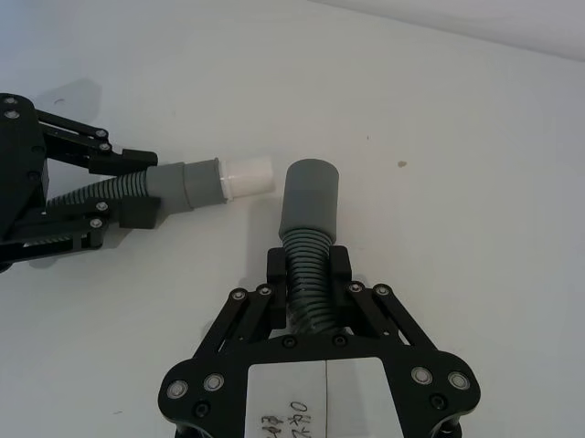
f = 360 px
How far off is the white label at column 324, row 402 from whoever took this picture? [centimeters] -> around 9.4 centimeters
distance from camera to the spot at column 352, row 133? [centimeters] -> around 19.6 centimeters
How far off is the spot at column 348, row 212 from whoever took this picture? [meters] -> around 0.170 meters
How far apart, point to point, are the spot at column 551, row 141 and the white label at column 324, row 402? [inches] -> around 7.0 inches
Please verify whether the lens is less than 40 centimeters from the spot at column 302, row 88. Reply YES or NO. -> YES
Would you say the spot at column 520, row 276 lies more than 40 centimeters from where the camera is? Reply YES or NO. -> NO
